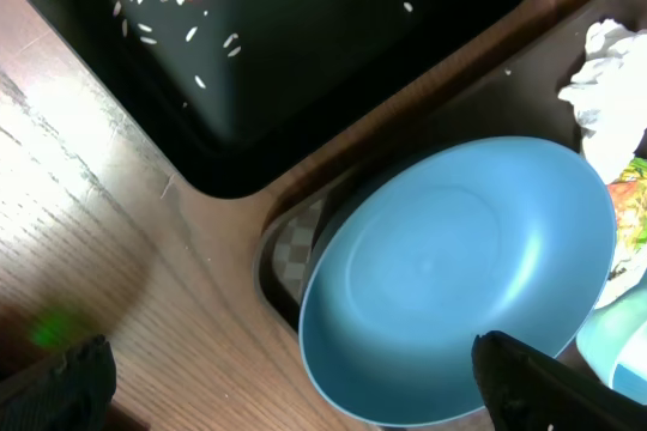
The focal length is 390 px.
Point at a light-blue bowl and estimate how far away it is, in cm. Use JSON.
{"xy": [469, 253], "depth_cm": 27.1}
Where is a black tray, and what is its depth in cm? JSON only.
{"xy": [229, 169], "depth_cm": 20.5}
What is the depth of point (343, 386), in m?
0.25
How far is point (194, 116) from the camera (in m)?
0.20
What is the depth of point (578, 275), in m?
0.26
